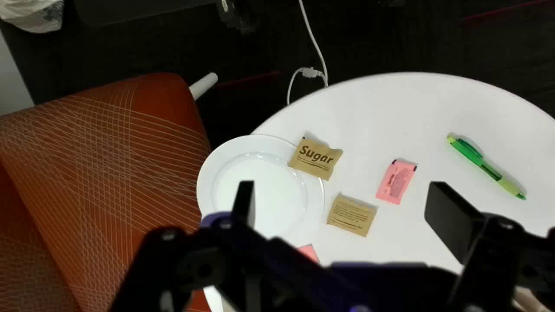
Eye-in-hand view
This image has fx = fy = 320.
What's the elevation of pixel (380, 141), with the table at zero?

Its height is 0.000 m.

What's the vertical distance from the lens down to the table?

The camera is at 0.423 m.

